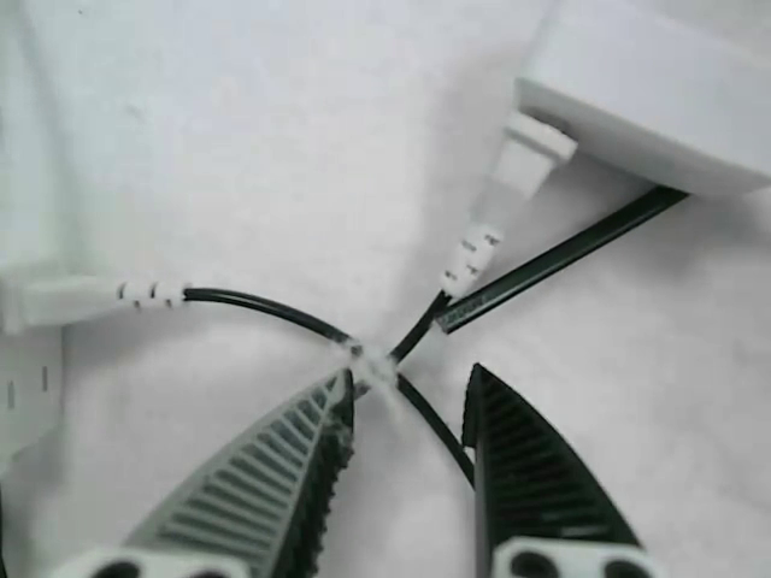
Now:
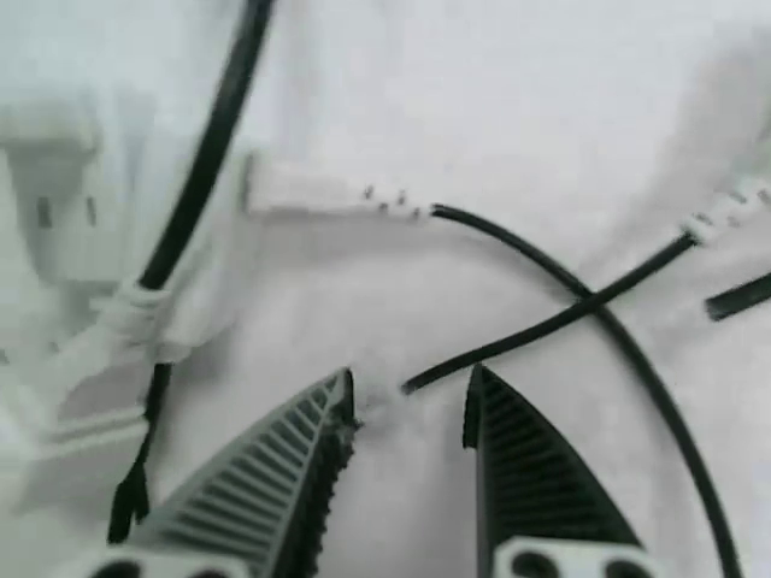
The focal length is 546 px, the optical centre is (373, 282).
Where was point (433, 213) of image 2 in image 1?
[185, 299]
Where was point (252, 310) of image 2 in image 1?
[72, 411]
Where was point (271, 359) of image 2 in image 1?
[98, 452]
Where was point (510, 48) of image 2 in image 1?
[237, 127]
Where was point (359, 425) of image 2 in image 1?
hidden
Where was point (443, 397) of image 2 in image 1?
hidden
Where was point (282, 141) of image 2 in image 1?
[63, 255]
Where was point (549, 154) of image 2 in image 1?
[295, 215]
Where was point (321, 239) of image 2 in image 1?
[114, 335]
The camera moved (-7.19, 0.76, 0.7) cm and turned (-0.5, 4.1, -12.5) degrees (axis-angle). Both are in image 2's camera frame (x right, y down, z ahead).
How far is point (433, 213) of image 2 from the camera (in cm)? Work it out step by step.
Match in image 1: (185, 299)
Lens distortion: small
Corrected for the turn = (185, 299) rotated by (0.5, -4.1, 12.5) degrees = (142, 248)
Shift in x = 142 − 433 = -291 px
Pixels from centre = 142 − 373 = -231 px
Depth = (focal length × move right − pixels from centre × move ahead) ÷ shift = (546 × (-7.19) − (-231) × 0.7) ÷ (-291) = (-3925.74 − (-161.7)) ÷ (-291) = -3764.04 ÷ (-291) = 12.9 cm
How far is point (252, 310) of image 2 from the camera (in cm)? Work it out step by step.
Match in image 1: (72, 411)
Lens distortion: small
Corrected for the turn = (72, 411) rotated by (0.5, -4.1, 12.5) degrees = (-2, 336)
Shift in x = -2 − 252 = -254 px
Pixels from centre = -2 − 373 = -375 px
Depth = (focal length × move right − pixels from centre × move ahead) ÷ shift = (546 × (-7.19) − (-375) × 0.7) ÷ (-254) = (-3925.74 − (-262.5)) ÷ (-254) = -3663.24 ÷ (-254) = 14.4 cm
